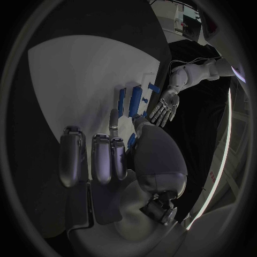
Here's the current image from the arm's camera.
### What distance separates the spot at pixel (x=115, y=47) from the camera? Answer in a sentence.
The camera is separated from the spot at pixel (x=115, y=47) by 3.5 inches.

### How far into the scene is the spot at pixel (x=89, y=73), counting from the camera? Answer in a sentence.
Seen from the camera, the spot at pixel (x=89, y=73) lies at a depth of 3.1 inches.

### For my depth test, please say which of the spot at pixel (x=168, y=102) and the block at (x=136, y=98) is the farther object. Answer in a sentence.
Out of the spot at pixel (x=168, y=102) and the block at (x=136, y=98), the one further from the camera is the spot at pixel (x=168, y=102).

